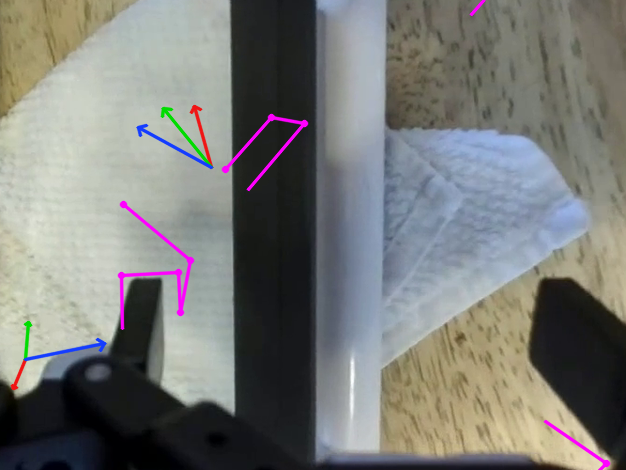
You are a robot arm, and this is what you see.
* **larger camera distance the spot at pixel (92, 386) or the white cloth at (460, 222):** The white cloth at (460, 222).
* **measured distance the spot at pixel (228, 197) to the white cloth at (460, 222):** 3.1 in.
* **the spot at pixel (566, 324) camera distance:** 6.0 in.
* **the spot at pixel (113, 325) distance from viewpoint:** 10.4 in.
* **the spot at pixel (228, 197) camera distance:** 9.7 in.
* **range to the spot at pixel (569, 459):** 9.8 in.
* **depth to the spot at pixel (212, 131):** 9.6 in.
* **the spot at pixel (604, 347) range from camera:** 5.5 in.
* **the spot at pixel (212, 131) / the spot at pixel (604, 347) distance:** 6.0 in.
